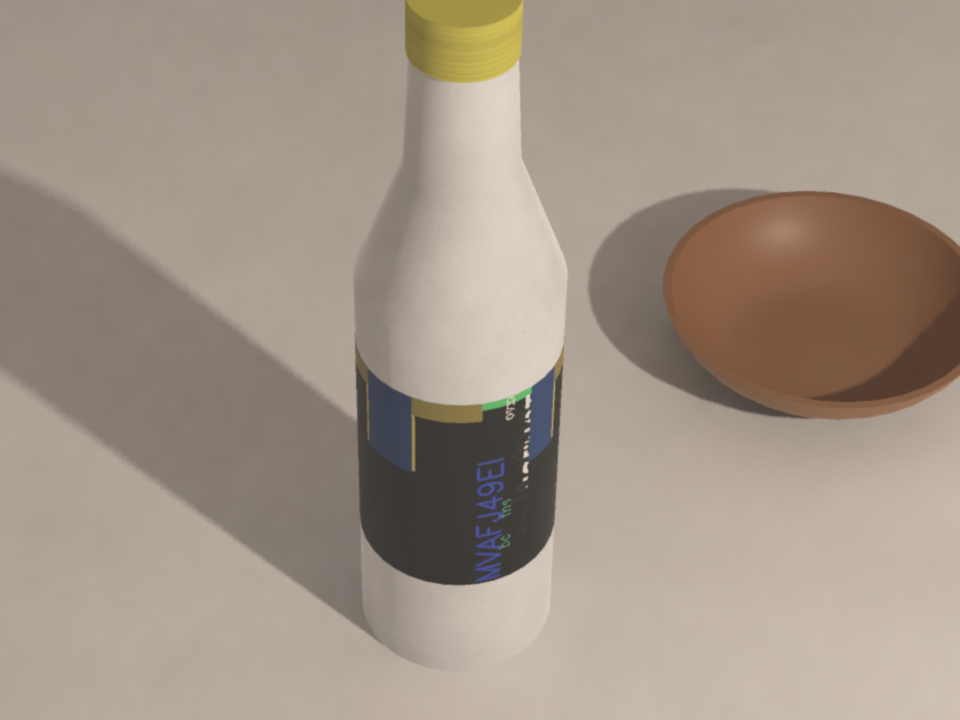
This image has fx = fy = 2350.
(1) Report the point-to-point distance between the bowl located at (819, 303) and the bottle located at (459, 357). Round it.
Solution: 25 centimetres
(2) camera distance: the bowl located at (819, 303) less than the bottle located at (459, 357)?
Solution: No
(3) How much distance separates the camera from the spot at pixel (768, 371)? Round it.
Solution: 82 centimetres
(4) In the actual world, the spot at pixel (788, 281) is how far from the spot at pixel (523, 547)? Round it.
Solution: 20 centimetres
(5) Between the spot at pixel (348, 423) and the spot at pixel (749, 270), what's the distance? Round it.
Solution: 16 centimetres
